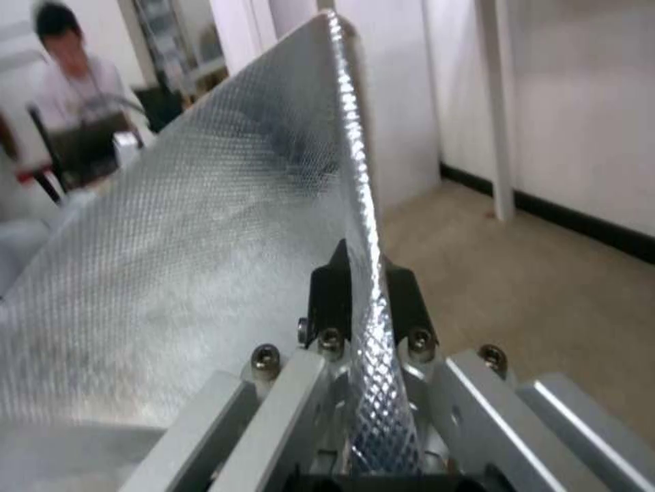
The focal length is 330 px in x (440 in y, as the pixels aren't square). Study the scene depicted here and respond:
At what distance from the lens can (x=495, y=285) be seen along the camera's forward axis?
0.878 meters

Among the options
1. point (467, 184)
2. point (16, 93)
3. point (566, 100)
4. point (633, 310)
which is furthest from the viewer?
point (16, 93)

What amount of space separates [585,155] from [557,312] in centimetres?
34.9

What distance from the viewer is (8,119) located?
2536mm

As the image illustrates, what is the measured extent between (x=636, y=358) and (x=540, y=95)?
1.907 feet

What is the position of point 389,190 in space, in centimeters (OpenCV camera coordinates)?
(27.3, -18.9, 147.4)

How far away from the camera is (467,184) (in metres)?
1.391

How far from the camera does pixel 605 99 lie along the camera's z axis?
77.4 centimetres

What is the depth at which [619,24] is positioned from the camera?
0.709 m

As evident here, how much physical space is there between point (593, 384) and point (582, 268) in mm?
313

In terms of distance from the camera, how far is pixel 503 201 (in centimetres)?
109.1

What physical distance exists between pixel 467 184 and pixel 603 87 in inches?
24.49

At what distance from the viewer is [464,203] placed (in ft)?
4.225

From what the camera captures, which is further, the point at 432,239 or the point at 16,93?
the point at 16,93

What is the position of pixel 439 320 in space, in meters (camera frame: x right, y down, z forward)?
(0.282, 0.138, 0.838)

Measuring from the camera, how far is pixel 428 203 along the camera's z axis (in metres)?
1.392

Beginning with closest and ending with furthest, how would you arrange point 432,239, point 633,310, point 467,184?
point 633,310 → point 432,239 → point 467,184

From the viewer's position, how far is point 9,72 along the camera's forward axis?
2.466 m

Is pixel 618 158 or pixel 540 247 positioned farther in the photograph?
pixel 540 247

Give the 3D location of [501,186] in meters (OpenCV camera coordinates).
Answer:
(0.566, -0.150, 1.074)

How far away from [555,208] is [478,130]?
366 mm

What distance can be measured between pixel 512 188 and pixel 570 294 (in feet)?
1.387

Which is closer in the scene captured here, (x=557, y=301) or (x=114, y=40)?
(x=557, y=301)
